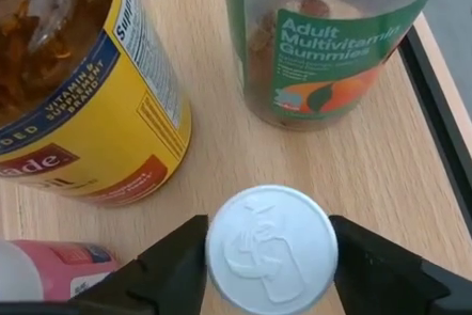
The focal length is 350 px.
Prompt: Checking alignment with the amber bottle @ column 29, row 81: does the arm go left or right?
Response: The side of the gripper that the amber bottle @ column 29, row 81 is on is the left.

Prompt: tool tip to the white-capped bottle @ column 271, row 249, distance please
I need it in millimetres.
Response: The distance separating the white-capped bottle @ column 271, row 249 from the fingertips is 24 millimetres.

